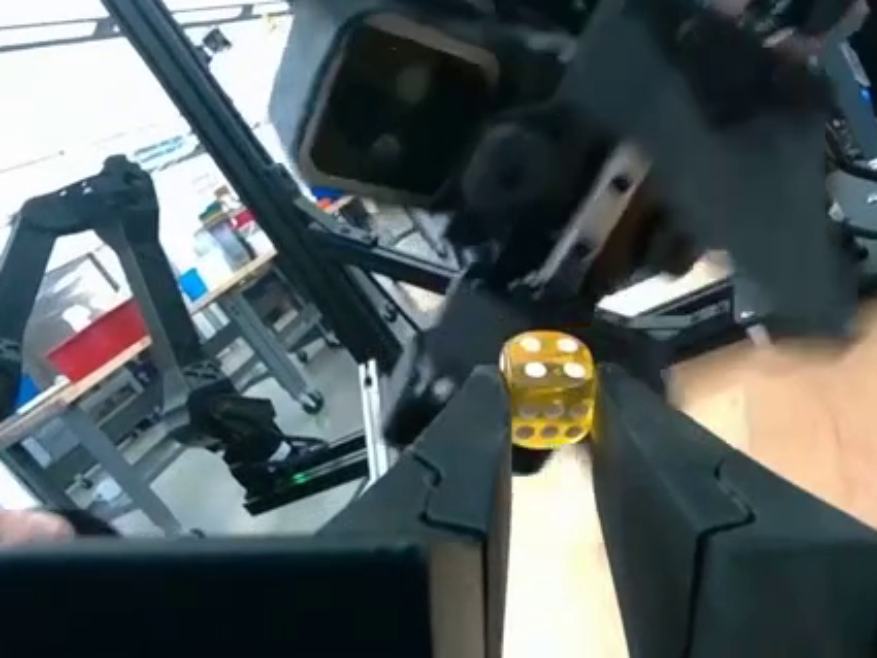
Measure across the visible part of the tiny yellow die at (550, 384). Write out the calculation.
Physical span ≈ 1.9 cm
Edges: (541, 332), (561, 443)
Span in the image = √((561 − 541)² + (443 − 332)²) = 113 px
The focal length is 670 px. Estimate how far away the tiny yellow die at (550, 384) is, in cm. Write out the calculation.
Distance = focal length × physical span ÷ span in the image = 670 × 1.9 ÷ 113 = 11.3 cm
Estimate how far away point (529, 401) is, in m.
0.107
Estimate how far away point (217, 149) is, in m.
0.557
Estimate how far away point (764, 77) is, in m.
0.144
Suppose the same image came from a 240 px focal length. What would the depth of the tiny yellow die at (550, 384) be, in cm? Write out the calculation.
Distance = focal length × physical span ÷ span in the image = 240 × 1.9 ÷ 113 = 4.0 cm
